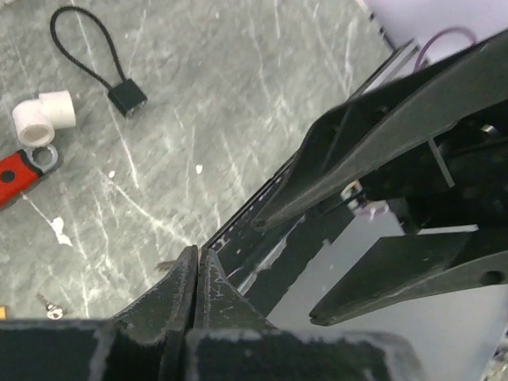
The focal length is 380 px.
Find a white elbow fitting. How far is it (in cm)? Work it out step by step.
Pixel: (44, 114)
Endpoints: (15, 128), (73, 109)
Size in pixels = sqrt((73 - 15)**2 + (128 - 109)**2) = 61 px
Physical size ~ 5.7 cm
Depth = focal length * physical size / size in pixels = 380 * 5.7 / 61 = 35.5 cm
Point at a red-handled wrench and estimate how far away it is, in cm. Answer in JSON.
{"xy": [5, 179], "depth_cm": 36.8}
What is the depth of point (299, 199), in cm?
16.7
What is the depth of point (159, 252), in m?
0.44
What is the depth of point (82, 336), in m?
0.03
